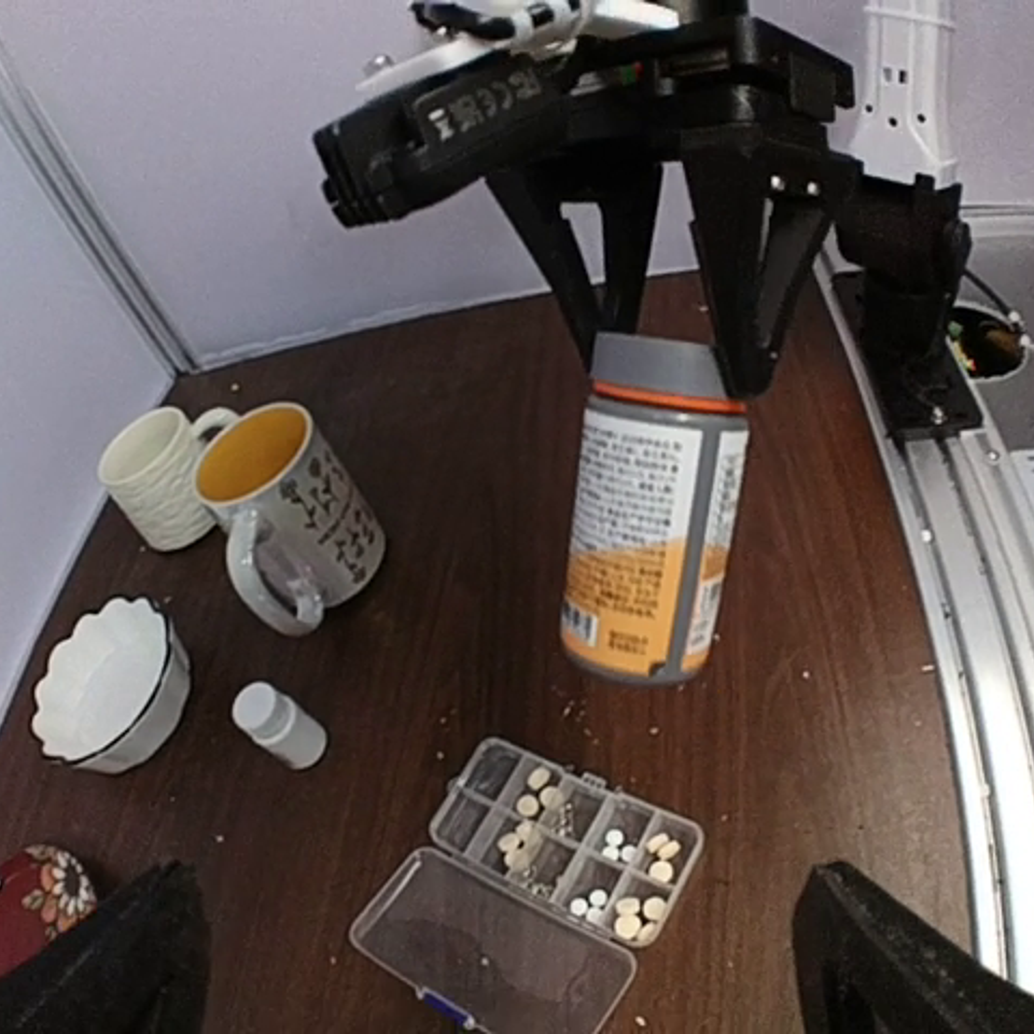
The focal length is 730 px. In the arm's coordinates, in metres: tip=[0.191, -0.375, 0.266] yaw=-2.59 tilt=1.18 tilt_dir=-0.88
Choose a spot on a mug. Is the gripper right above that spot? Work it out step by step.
Mug: pixel (306, 539)
Spot straight below the gripper: (672, 1017)
Error right in the image ≈ -0.181 m
Error up in the image ≈ 0.265 m
Image right, in the arm's axes = (cos(yaw), sin(yaw)) = (cos(-2.59), sin(-2.59)) = (-0.852, -0.524)
Image up, in the arm's axes = (-sin(yaw), cos(yaw)) = (0.524, -0.852)
Move = error right × image right + error up × image up = -0.181 × (-0.852, -0.524) + 0.265 × (0.524, -0.852) = (0.293, -0.131) m
Target = tip + move = (0.191, -0.375) + (0.293, -0.131) = (0.484, -0.506) m
Length of the move = √(0.293² + (-0.131)²) = 0.321 m
Lined up (within 0.02 m)? 0.321 ≥ 0.02, so no
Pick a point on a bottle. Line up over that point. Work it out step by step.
Bottle: pixel (664, 436)
Spot straight below the gripper: (672, 1017)
Error right in the image ≈ 0.035 m
Error up in the image ≈ 0.130 m
Image right, in the arm's axes = (cos(yaw), sin(yaw)) = (cos(-2.59), sin(-2.59)) = (-0.852, -0.524)
Image up, in the arm's axes = (-sin(yaw), cos(yaw)) = (0.524, -0.852)
Move = error right × image right + error up × image up = 0.035 × (-0.852, -0.524) + 0.130 × (0.524, -0.852) = (0.038, -0.129) m
Target = tip + move = (0.191, -0.375) + (0.038, -0.129) = (0.229, -0.504) m
Length of the move = √(0.038² + (-0.129)²) = 0.134 m
Lined up to begin with (within 0.02 m)? 0.134 ≥ 0.02, so no
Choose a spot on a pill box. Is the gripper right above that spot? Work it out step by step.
Pill box: pixel (483, 935)
Spot straight below the gripper: (672, 1017)
Error right in the image ≈ -0.090 m
Error up in the image ≈ 0.047 m
Image right, in the arm's axes = (cos(yaw), sin(yaw)) = (cos(-2.59), sin(-2.59)) = (-0.852, -0.524)
Image up, in the arm's axes = (-sin(yaw), cos(yaw)) = (0.524, -0.852)
Move = error right × image right + error up × image up = -0.090 × (-0.852, -0.524) + 0.047 × (0.524, -0.852) = (0.101, 0.007) m
Target = tip + move = (0.191, -0.375) + (0.101, 0.007) = (0.292, -0.368) m
Length of the move = √(0.101² + 0.007²) = 0.101 m
Lined up (within 0.02 m)? 0.101 ≥ 0.02, so no
